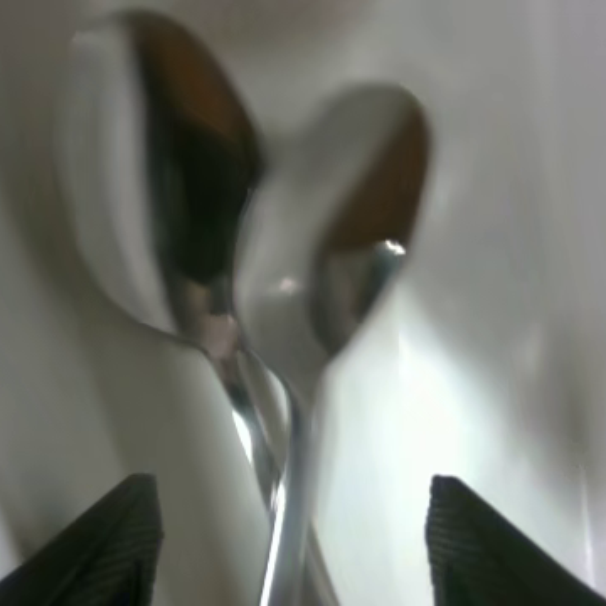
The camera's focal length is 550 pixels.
**Question:** how far left right up down to get on the spoon at (x=334, y=207)
(Unit: metres)
**Answer:** Right 0.010 m and up 0.041 m.

**Question:** How far must the jaws travel forward to reach the level of the spoon at (x=334, y=207)? (Unit: metres)
**Answer:** 0.041 m.

